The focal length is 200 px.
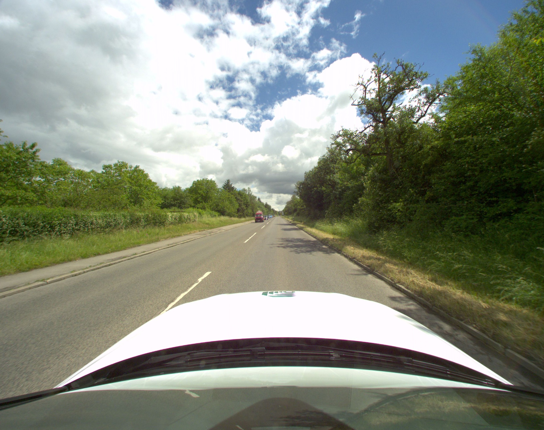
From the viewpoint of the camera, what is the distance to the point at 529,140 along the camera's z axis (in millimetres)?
4956

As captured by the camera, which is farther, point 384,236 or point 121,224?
point 121,224

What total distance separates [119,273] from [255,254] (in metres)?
4.32

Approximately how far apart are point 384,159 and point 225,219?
3839 centimetres

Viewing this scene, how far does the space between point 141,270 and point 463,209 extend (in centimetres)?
1113

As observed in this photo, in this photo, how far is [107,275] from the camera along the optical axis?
594cm

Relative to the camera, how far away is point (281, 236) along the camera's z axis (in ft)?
46.0

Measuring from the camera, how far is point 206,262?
654 cm

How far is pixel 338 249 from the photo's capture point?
8.23 m

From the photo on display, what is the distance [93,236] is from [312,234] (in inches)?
560

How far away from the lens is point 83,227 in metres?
12.6

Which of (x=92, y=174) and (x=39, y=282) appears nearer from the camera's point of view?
(x=39, y=282)

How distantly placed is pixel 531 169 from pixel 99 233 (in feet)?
68.8

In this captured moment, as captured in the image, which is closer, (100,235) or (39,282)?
(39,282)

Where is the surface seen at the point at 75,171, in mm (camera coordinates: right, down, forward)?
(-18107, -3772, 18355)

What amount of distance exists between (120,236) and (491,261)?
17.6 m

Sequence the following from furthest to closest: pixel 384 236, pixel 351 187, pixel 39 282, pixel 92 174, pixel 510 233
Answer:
pixel 92 174
pixel 351 187
pixel 384 236
pixel 510 233
pixel 39 282

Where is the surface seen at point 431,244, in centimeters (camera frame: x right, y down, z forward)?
(512, 101, 669)

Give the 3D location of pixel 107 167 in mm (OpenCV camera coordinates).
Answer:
(-20364, -5492, 24633)

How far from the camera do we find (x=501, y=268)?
179 inches

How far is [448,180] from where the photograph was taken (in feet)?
25.8

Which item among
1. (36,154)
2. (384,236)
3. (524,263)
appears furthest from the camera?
(36,154)

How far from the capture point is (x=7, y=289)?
4.91 m
